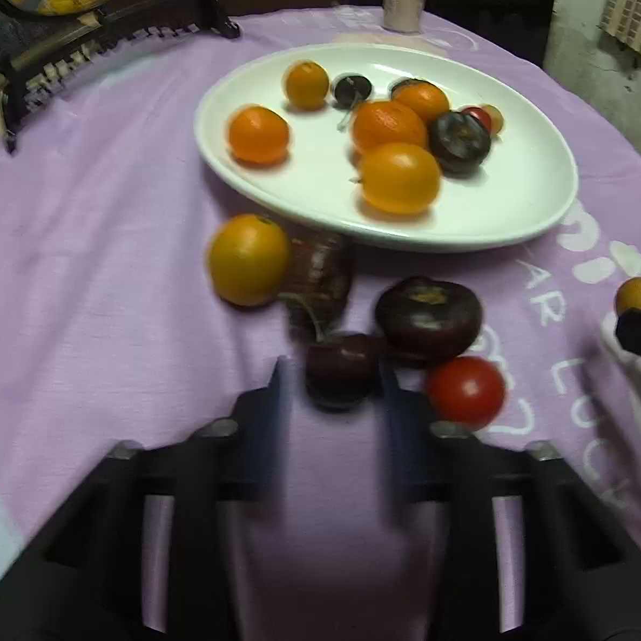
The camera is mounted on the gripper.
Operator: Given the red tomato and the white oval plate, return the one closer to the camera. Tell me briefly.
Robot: Should be the red tomato.
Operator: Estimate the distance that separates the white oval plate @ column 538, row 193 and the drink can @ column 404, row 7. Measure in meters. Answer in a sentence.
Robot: I get 0.433 m.
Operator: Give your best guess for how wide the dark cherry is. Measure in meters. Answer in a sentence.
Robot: I'd say 0.026 m.
